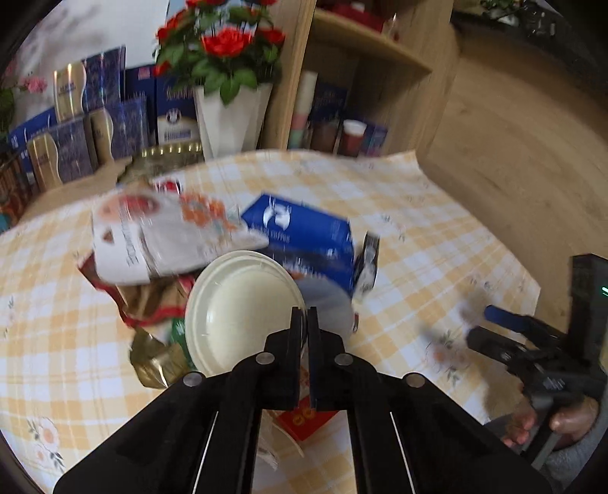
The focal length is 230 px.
Could you figure out which of the point at 386,268 and the white paper plate @ 239,308 is farther away?
=> the point at 386,268
What is the Euclidean distance between the white paper plate @ 239,308 and the point at 249,66 (centimeters)?
=> 40.8 cm
Depth of the point at 346,382 from the viewer (centimeters)?
=> 7.0 cm
